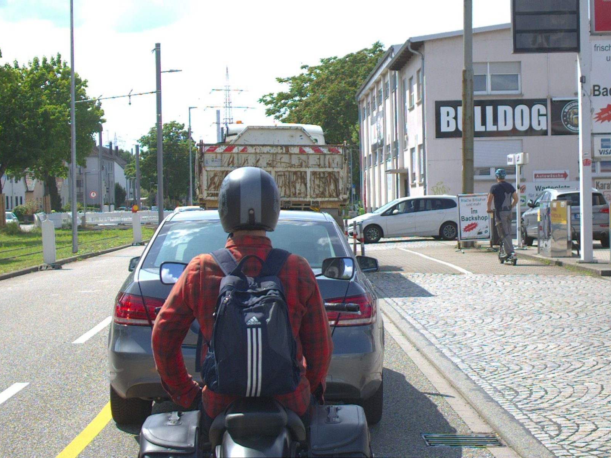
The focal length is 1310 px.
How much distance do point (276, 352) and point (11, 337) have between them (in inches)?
433

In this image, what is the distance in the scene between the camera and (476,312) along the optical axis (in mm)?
17428

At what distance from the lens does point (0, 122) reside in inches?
2819

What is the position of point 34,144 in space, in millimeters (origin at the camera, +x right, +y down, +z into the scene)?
(-15582, -4856, 75109)

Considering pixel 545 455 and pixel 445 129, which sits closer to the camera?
pixel 545 455

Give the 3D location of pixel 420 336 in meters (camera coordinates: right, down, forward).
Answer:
(1.30, 1.21, 14.88)

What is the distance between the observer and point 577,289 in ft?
67.3

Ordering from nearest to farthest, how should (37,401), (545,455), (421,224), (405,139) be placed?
(545,455), (37,401), (421,224), (405,139)

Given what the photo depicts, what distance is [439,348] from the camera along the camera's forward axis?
44.5 feet

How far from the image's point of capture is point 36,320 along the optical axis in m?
16.9

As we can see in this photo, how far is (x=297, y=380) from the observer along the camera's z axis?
15.1ft

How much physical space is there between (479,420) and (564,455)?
167cm

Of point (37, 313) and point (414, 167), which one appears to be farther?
point (414, 167)

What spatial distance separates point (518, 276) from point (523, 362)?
39.1ft

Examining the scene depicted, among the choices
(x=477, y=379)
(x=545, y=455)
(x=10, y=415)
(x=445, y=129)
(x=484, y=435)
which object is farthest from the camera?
(x=445, y=129)

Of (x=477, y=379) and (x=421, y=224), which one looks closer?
(x=477, y=379)

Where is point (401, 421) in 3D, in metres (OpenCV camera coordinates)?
(0.68, 1.35, 9.25)

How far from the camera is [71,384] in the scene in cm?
1109

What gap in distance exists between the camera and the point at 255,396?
4551 millimetres

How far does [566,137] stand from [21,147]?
34800mm

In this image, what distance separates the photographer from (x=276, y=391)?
180 inches

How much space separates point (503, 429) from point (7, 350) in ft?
22.0

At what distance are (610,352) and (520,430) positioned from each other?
13.0 feet
